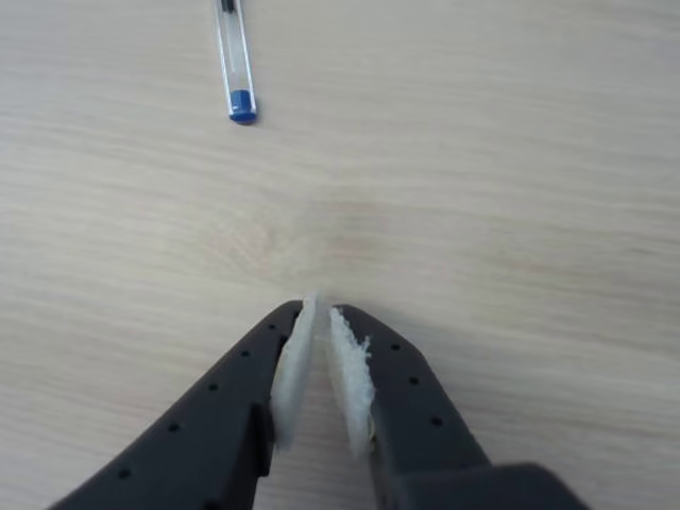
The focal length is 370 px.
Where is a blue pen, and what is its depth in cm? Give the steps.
Location: (235, 65)
Opposite edges: (221, 64), (250, 59)
Apparent size = √((250 - 221)² + (64 - 59)²) = 29 px
Actual size ≈ 1.1 cm
Depth = focal length · actual size / apparent size = 370 · 1.1 / 29 = 14.0 cm
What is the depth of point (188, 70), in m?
0.143
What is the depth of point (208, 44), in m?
0.143
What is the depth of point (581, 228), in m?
0.127
